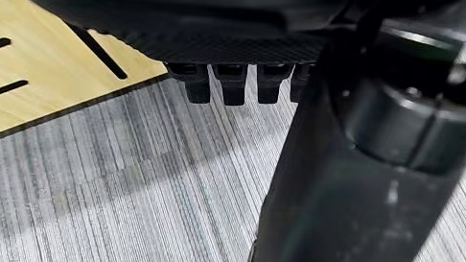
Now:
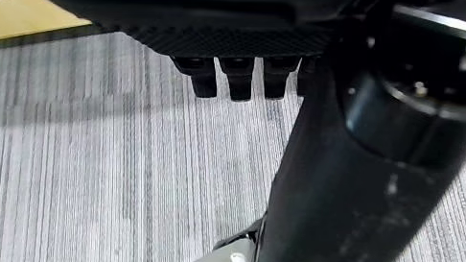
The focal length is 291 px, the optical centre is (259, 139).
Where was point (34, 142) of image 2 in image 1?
[76, 233]
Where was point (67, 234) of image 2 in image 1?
out of view
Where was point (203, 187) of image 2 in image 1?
hidden
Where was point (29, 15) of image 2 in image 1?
[43, 99]
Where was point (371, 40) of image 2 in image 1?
on the gripper
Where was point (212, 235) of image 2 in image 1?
out of view
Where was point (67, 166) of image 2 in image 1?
[124, 249]
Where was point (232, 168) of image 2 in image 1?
hidden
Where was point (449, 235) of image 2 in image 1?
out of view
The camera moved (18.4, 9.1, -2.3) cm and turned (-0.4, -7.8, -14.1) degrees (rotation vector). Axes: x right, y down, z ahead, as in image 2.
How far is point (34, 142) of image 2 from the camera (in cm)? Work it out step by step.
Same point in image 1: (76, 233)
Lens distortion: small
Corrected for the turn = (76, 233) rotated by (0.4, 7.8, 14.1) degrees = (112, 185)
Shift in x = 112 - 34 = 78 px
Pixels from centre = 112 - 259 = -147 px
Depth = (focal length * move right - pixels from centre * move ahead) / shift = (291 * 18.4 - (-147) * (-2.3)) / 78 = (5354.4 - 338.1) / 78 = 5016.3 / 78 = 64.3 cm
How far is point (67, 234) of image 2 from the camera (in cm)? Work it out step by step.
Same point in image 1: out of view, so can't triangulate
Depth: about 58.8 cm
